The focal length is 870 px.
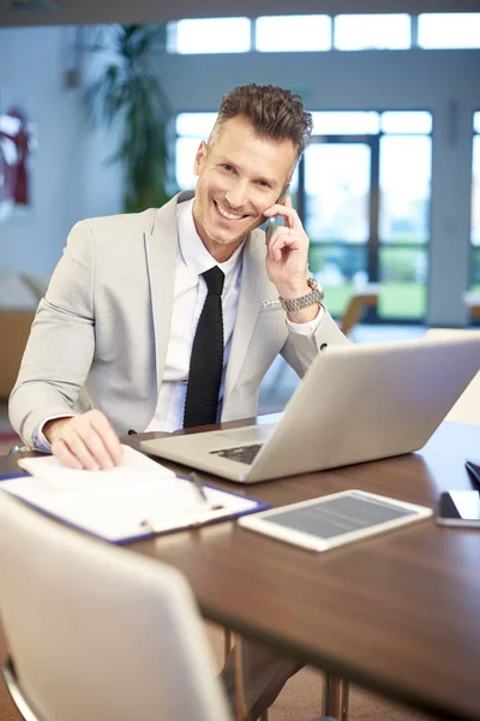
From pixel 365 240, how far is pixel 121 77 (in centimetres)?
406

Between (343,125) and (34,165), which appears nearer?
(34,165)

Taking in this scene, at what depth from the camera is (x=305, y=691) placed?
222cm

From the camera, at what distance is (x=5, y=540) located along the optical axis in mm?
734

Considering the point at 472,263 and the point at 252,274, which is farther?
the point at 472,263

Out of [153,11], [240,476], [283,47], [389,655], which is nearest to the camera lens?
[389,655]

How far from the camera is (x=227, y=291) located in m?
2.06

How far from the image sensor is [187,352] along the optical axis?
6.51 feet

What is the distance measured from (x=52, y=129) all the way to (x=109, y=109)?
1.23m

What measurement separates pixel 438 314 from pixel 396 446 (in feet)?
36.7

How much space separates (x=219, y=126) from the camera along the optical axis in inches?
77.7

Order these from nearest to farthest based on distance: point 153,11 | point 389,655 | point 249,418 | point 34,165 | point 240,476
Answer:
point 389,655 < point 240,476 < point 249,418 < point 153,11 < point 34,165

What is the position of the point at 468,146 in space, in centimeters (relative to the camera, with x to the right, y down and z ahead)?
(313, -293, 1190)

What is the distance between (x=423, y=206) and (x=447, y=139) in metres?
0.95

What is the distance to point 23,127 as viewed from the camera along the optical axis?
8555 mm

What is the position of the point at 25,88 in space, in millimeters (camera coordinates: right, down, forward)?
(-2137, -2711, 8680)

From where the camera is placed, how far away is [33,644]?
0.76 metres

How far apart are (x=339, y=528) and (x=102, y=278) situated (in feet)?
3.23

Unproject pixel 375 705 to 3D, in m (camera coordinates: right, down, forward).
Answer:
(0.34, 0.86, 2.17)

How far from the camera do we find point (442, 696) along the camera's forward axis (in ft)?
2.17

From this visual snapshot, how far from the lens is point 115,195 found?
11969 mm

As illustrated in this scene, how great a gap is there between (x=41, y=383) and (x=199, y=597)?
934 mm

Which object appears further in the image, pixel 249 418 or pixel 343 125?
pixel 343 125
